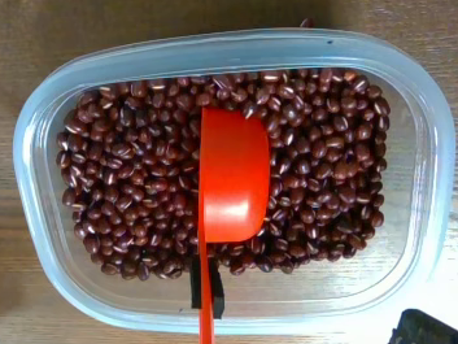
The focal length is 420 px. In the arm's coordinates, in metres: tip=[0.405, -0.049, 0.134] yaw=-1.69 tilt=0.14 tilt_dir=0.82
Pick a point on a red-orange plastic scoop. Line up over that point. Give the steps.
Red-orange plastic scoop: pixel (234, 162)
Where the gripper would land: (217, 196)
Error right in the picture: about 0.007 m
Error up in the picture: about 0.013 m
Picture right, in the arm's axes = (cos(yaw), sin(yaw)) = (cos(-1.69), sin(-1.69)) = (-0.119, -0.993)
Picture up, in the arm's axes = (-sin(yaw), cos(yaw)) = (0.993, -0.119)
Move = error right * picture right + error up * picture up = 0.007 * (-0.119, -0.993) + 0.013 * (0.993, -0.119) = (0.012, -0.008) m
Goal = tip + move = (0.405, -0.049) + (0.012, -0.008) = (0.417, -0.057) m
Length of the move = sqrt(0.012^2 + (-0.008)^2) = 0.014 m
Lined up already (within 0.02 m)? 0.014 < 0.02, so yes
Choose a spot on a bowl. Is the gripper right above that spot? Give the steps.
Bowl: pixel (306, 303)
Where the gripper would land: (217, 196)
Error right in the picture: about 0.040 m
Error up in the picture: about -0.048 m
Picture right, in the arm's axes = (cos(yaw), sin(yaw)) = (cos(-1.69), sin(-1.69)) = (-0.119, -0.993)
Picture up, in the arm's axes = (-sin(yaw), cos(yaw)) = (0.993, -0.119)
Move = error right * picture right + error up * picture up = 0.040 * (-0.119, -0.993) + (-0.048) * (0.993, -0.119) = (-0.052, -0.034) m
Goal = tip + move = (0.405, -0.049) + (-0.052, -0.034) = (0.353, -0.083) m
Length of the move = sqrt((-0.052)^2 + (-0.034)^2) = 0.062 m
Lined up (within 0.02 m)? 0.062 >= 0.02, so no
